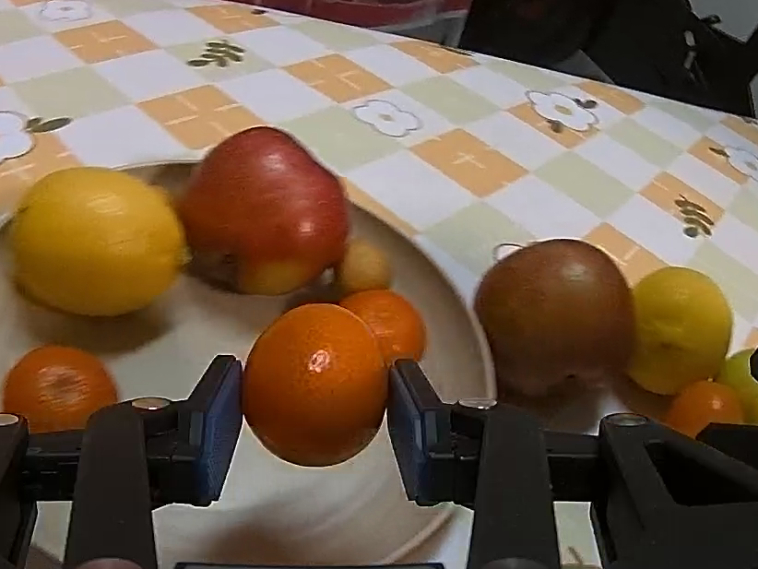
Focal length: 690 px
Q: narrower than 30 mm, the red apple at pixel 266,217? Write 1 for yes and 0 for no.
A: 0
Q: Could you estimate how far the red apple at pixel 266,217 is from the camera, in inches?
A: Roughly 10 in from the viewpoint.
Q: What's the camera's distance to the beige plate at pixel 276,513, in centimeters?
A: Roughly 20 cm.
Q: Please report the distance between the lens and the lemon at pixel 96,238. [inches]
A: I'd estimate 9 in.
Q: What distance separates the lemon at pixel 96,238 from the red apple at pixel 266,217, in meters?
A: 0.06 m or so.
